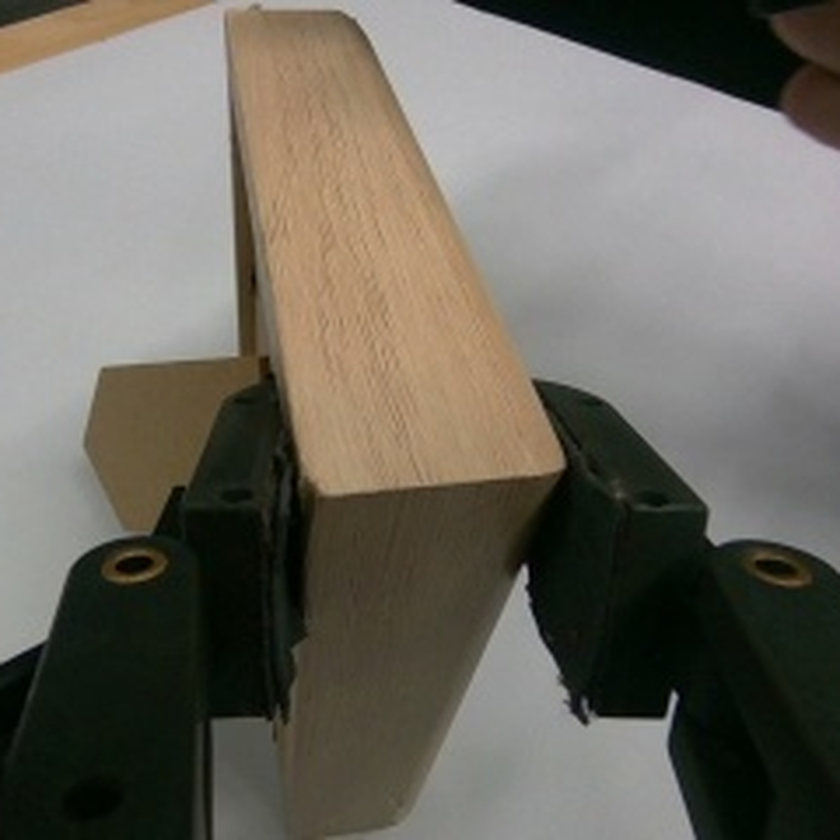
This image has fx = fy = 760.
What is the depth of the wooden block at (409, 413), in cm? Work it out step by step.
True size ~ 2.3 cm
Edges: (291, 422), (535, 404)
Apparent size = sqrt((535 - 291)**2 + (422 - 404)**2) = 245 px
Distance from the camera = focal length * true size / apparent size = 760 * 2.3 / 245 = 7.1 cm
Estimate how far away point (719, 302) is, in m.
0.297
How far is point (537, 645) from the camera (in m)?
0.191
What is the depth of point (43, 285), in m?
0.273
